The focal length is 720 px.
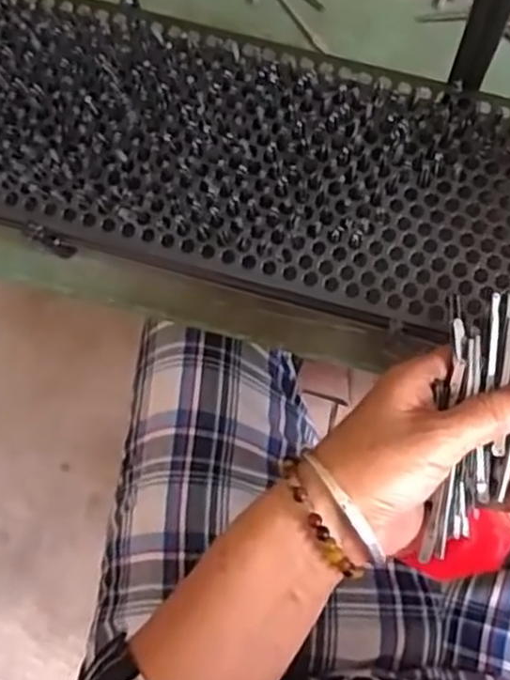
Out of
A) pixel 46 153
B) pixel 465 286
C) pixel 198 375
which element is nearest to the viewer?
pixel 465 286

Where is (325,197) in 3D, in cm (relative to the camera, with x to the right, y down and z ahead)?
(3.9, -7.9, 39.1)

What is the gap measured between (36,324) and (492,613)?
85.4 cm

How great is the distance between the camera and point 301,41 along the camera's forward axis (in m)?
0.48

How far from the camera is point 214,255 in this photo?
402 mm

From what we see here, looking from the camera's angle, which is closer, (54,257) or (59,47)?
(59,47)

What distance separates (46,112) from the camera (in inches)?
16.49

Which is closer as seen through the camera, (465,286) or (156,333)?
(465,286)

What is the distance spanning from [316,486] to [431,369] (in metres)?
0.08

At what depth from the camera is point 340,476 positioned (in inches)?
12.38

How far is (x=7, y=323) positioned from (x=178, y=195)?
0.81 metres

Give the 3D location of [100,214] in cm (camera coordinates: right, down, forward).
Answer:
(-8.6, -7.2, 41.2)

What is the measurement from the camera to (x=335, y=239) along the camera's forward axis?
0.39 meters

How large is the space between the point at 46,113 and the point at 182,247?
4.47 inches

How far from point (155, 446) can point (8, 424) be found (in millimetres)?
670

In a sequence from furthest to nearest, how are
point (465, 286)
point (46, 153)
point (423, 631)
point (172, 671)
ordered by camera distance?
point (423, 631) > point (46, 153) > point (465, 286) > point (172, 671)

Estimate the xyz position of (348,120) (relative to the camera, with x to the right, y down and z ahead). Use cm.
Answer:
(5.3, -12.4, 39.0)

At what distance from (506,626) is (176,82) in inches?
15.47

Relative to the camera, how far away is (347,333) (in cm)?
45.7

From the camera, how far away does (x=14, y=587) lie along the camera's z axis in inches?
44.58

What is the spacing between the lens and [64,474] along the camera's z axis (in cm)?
113.9

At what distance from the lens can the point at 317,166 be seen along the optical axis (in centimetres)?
39.2

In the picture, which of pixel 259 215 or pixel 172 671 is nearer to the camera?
pixel 172 671
